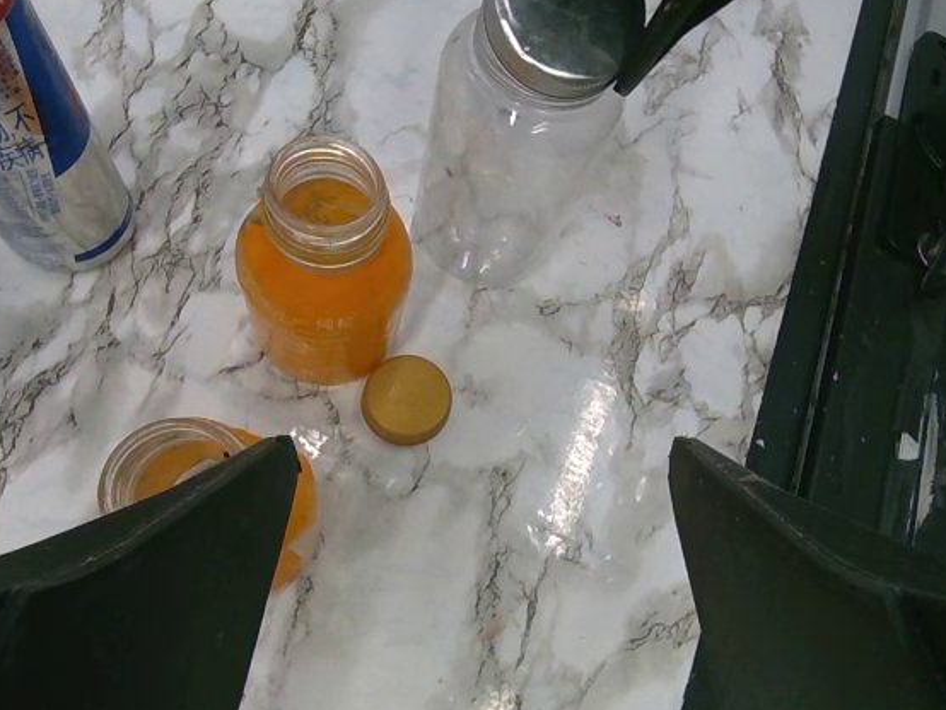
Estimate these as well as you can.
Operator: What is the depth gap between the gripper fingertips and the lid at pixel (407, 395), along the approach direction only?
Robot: Around 10.1 cm
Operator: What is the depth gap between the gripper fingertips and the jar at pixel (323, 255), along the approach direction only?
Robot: Around 8.0 cm
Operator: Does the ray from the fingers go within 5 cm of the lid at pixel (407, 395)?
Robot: No
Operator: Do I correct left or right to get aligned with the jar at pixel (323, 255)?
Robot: Left
